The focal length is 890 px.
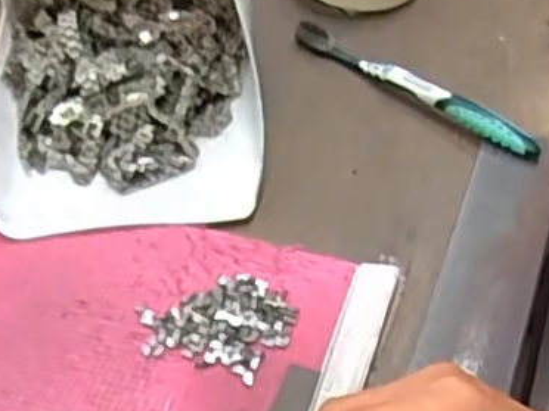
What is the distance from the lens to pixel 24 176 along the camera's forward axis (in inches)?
20.46

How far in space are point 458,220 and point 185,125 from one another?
0.171 metres

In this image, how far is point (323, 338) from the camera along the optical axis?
433 millimetres

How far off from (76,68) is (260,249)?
16.2 centimetres

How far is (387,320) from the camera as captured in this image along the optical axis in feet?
1.457

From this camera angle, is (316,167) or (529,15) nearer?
(316,167)

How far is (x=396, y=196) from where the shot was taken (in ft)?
1.634

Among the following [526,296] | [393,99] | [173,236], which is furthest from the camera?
[393,99]

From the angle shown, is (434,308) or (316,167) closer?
(434,308)

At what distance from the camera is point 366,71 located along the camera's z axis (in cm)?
56.0

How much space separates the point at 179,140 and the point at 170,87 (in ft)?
0.107

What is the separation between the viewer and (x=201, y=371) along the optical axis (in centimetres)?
42.7

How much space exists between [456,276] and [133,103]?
21.0 cm

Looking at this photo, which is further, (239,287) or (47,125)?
(47,125)

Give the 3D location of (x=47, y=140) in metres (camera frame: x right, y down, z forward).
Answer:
(-0.130, -0.038, 0.529)

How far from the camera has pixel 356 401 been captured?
1.184 ft

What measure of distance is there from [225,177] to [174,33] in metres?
0.096

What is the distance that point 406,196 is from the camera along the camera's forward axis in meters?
0.497

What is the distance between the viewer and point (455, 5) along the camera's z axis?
604 mm

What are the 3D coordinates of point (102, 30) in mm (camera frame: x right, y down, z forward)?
(-102, -105, 539)

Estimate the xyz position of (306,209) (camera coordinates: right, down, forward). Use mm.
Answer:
(18, 2, 495)

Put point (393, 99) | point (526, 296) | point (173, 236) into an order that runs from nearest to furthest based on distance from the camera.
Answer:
point (526, 296) < point (173, 236) < point (393, 99)

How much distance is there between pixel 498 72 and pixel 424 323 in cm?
20.0
